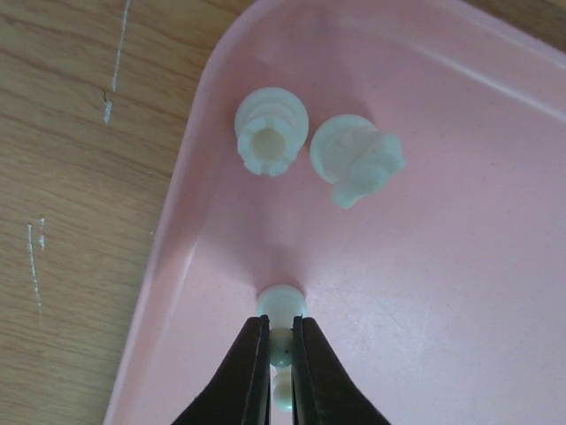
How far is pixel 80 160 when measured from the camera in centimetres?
9.5

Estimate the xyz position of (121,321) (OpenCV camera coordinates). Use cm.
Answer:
(-5.4, 3.7, 11.8)

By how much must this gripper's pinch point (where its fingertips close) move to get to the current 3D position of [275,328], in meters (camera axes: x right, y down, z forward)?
(-0.002, -0.003, 0.000)

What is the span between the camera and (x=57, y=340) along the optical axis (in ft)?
0.396

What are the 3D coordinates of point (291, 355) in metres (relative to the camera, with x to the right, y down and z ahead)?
(0.003, 0.036, 0.088)

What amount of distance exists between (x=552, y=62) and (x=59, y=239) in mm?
138

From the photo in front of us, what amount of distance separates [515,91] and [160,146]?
0.091m

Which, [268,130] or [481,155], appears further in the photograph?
[481,155]

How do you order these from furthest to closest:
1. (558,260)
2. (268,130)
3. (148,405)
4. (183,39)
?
1. (148,405)
2. (558,260)
3. (183,39)
4. (268,130)

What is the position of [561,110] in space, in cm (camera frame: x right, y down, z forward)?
(7.0, -2.6, 8.5)

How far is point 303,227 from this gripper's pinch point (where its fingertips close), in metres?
0.031

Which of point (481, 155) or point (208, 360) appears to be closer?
point (481, 155)

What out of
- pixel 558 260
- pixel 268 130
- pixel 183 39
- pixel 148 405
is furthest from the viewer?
pixel 148 405

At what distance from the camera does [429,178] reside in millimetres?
93

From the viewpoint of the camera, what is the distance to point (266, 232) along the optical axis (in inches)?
3.94

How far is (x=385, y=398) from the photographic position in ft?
0.419

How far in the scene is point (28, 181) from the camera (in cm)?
9.7

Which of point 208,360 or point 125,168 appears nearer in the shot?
point 125,168

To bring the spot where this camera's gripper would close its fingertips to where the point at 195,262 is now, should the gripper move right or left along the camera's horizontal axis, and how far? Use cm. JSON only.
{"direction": "left", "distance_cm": 2.6}

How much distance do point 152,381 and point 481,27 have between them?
144 millimetres

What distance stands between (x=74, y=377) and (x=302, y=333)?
10.1cm

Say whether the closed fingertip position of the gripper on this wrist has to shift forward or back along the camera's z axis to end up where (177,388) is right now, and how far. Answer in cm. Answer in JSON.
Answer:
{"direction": "forward", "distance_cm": 3.1}

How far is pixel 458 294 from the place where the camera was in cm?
10.9

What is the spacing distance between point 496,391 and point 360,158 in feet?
0.383

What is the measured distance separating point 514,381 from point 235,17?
149 mm

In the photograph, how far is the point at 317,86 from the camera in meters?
0.084

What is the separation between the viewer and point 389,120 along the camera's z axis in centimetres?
8.7
